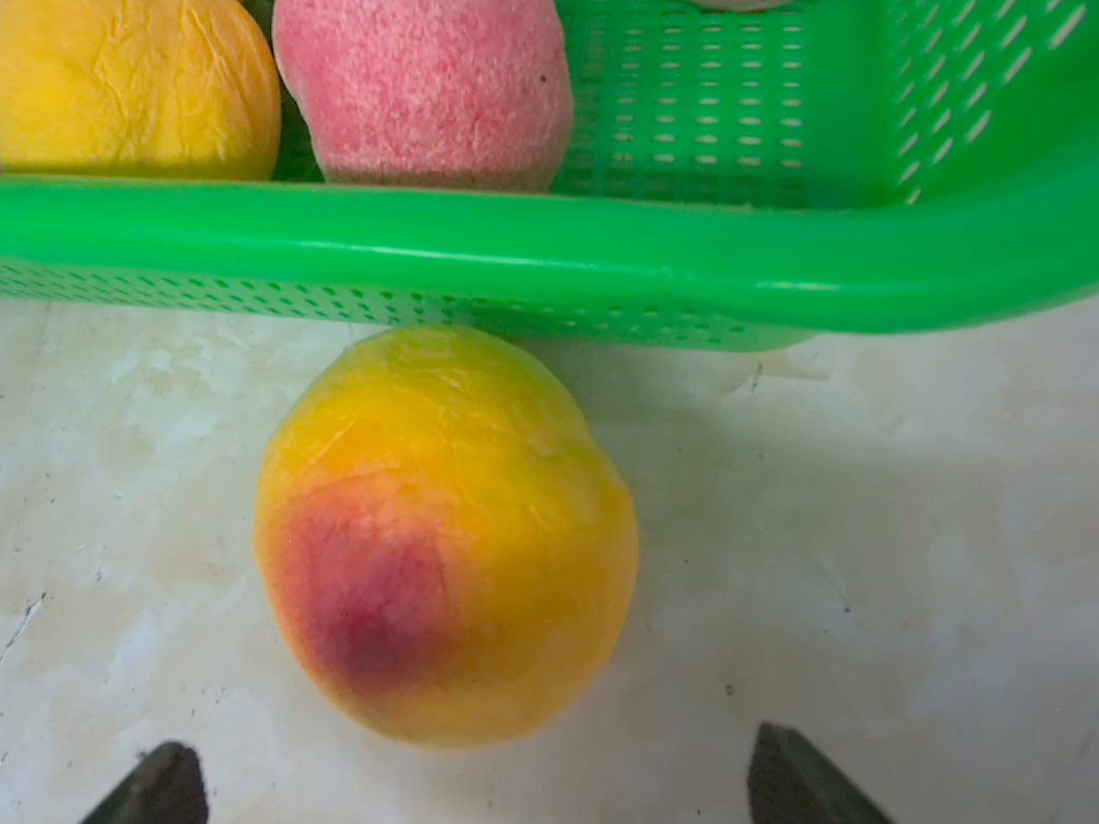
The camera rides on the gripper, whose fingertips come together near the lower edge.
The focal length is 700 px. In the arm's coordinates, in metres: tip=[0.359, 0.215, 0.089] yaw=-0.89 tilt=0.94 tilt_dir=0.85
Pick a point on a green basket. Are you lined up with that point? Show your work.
Green basket: pixel (364, 240)
Spot straight below the gripper: (550, 769)
Error right in the picture ≈ -0.013 m
Error up in the picture ≈ 0.068 m
Picture right, in the arm's axes = (cos(yaw), sin(yaw)) = (cos(-0.89), sin(-0.89)) = (0.629, -0.777)
Picture up, in the arm's axes = (-sin(yaw), cos(yaw)) = (0.777, 0.629)
Move = error right × picture right + error up × picture up = -0.013 × (0.629, -0.777) + 0.068 × (0.777, 0.629) = (0.045, 0.053) m
Goal = tip + move = (0.359, 0.215) + (0.045, 0.053) = (0.404, 0.268) m
Length of the move = √(0.045² + 0.053²) = 0.070 m
Lined up (within 0.02 m)? 0.070 ≥ 0.02, so no
